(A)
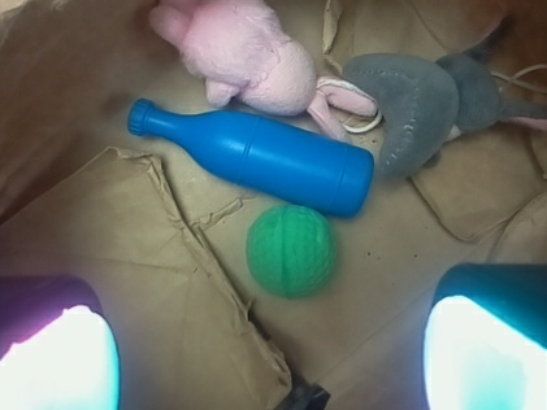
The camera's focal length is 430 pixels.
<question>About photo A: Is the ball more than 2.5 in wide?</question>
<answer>No.</answer>
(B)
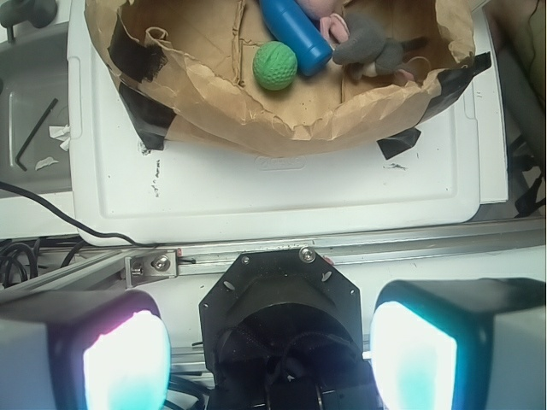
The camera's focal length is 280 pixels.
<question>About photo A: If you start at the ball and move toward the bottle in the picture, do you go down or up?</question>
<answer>up</answer>
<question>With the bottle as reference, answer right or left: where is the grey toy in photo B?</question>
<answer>right</answer>
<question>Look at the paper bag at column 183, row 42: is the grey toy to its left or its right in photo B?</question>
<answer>right</answer>
